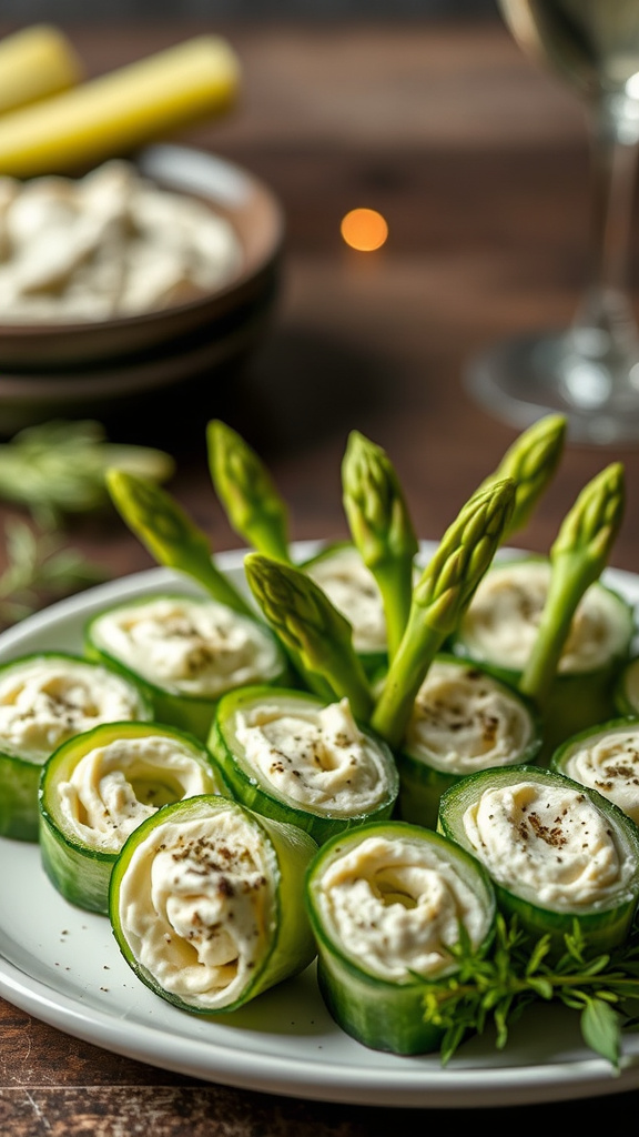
The asparagus spear at (442, 601) is at a depth of 41.0 centimeters.
The cucumber slice at (394, 928) is at a depth of 36.2 centimeters.
Point (385, 869) is at a depth of 37.5 centimeters.
